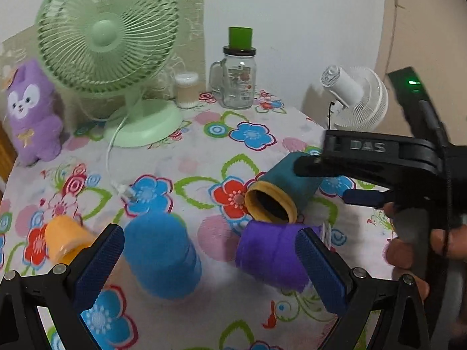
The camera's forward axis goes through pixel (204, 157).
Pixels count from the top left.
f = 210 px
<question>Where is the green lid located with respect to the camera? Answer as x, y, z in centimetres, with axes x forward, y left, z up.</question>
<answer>(36.3, -6.8, 26.5)</answer>
